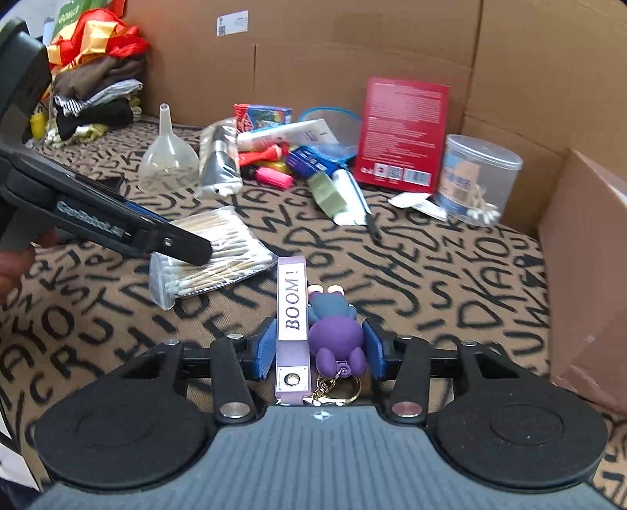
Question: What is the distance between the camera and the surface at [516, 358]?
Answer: approx. 6.3 inches

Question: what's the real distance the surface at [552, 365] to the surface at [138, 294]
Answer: approx. 11.8 inches

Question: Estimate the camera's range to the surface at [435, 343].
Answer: approx. 6.7 inches

